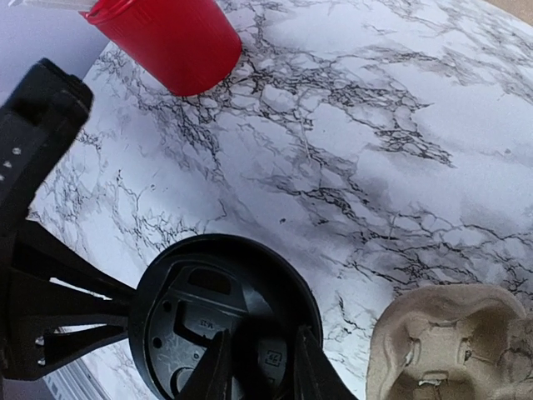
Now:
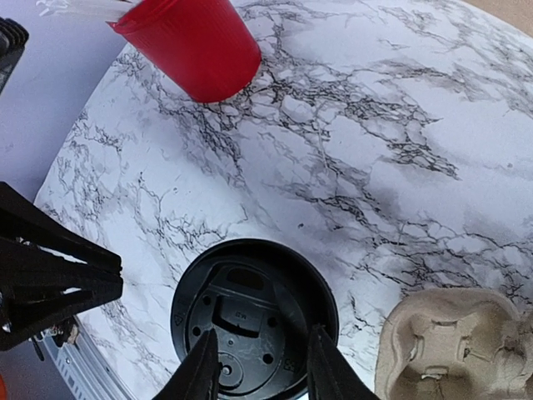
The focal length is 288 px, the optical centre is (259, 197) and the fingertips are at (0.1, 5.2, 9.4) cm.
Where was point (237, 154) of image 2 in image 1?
[216, 147]
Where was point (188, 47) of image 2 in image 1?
[164, 35]
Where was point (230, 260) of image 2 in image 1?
[191, 259]
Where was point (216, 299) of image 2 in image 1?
[178, 305]
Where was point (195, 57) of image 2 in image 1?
[171, 47]
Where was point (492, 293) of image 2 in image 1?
[495, 289]
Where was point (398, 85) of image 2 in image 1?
[385, 70]
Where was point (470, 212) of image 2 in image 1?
[467, 201]
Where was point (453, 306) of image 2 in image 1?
[452, 304]
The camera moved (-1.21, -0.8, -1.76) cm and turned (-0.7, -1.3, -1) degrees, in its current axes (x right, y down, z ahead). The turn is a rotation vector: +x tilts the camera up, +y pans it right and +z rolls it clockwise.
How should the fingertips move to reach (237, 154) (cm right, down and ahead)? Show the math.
Match in image 1: (216, 147)
Lens distortion: small
Corrected for the turn = (216, 147) rotated by (0.7, 1.3, 1) degrees = (223, 143)
Shift in x = 223 - 237 = -14 px
Pixels from centre = 223 - 259 = -36 px
Depth = (focal length × move right - pixels from centre × move ahead) / shift = (288 × (-1.21) - (-36) × (-1.76)) / (-14) = (-348.48 - 63.36) / (-14) = -411.84 / (-14) = 29.4 cm
Right of the camera = (x - centre x) × depth / focal length = (237 - 259) × 29.4 / 288 = -2.2 cm
Down from the camera = (y - centre y) × depth / focal length = (154 - 197) × 29.4 / 288 = -4.4 cm
Offset = (right, down, depth) - fingertips = (-2.2, -4.4, 29.4) - (0.1, 5.2, 9.4) = (-2.3, -9.6, 20.0) cm
If I closed now, would that point be between the fingertips? no
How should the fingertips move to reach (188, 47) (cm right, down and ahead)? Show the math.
Match in image 1: (164, 35)
Lens distortion: too large to triangulate
Depth by eye ≈ 23.1 cm
Right of the camera ≈ -6.4 cm
Down from the camera ≈ -13.6 cm
Offset = (right, down, depth) - fingertips = (-6.4, -13.6, 23.1) - (0.1, 5.2, 9.4) = (-6.5, -18.8, 13.7) cm
If I closed now, would that point be between the fingertips? no
